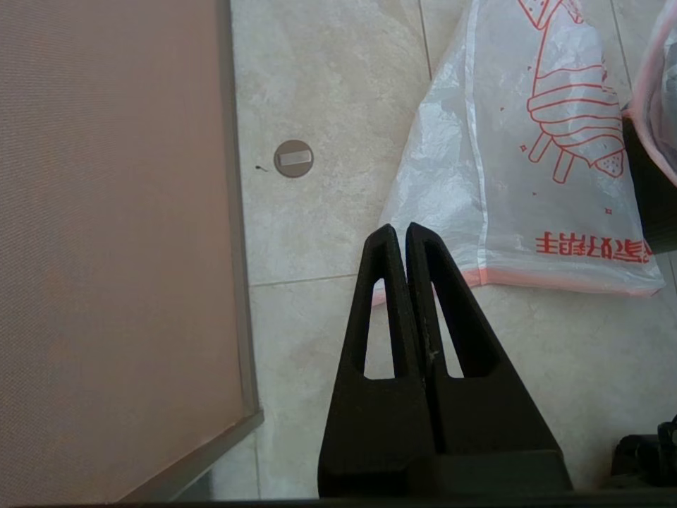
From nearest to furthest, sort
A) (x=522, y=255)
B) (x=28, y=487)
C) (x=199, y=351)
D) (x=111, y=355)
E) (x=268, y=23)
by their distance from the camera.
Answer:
(x=28, y=487)
(x=111, y=355)
(x=199, y=351)
(x=522, y=255)
(x=268, y=23)

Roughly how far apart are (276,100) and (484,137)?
332 mm

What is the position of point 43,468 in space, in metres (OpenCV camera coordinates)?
(-0.169, 0.123, 0.270)

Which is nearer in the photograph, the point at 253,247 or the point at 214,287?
the point at 214,287

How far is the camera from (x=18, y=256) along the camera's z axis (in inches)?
10.58

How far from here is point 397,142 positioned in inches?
27.67

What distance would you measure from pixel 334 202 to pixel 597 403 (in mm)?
462

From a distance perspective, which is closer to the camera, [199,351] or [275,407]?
[199,351]

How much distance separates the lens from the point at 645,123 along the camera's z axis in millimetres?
423

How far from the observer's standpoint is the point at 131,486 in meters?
0.349

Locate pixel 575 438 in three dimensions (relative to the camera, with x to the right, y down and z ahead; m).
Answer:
(0.319, 0.249, 0.600)

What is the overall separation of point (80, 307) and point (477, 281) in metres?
0.482

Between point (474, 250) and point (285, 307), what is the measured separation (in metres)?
0.273

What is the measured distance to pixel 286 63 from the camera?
2.423 feet

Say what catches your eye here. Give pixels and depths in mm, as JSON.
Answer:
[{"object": "tiled floor", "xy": [329, 92], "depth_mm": 726}, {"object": "new bag", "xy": [534, 176], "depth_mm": 543}, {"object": "bin", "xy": [670, 212], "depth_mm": 464}]

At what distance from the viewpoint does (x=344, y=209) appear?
0.681m

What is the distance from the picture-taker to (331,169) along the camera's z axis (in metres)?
0.696

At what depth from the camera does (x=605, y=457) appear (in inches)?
23.33
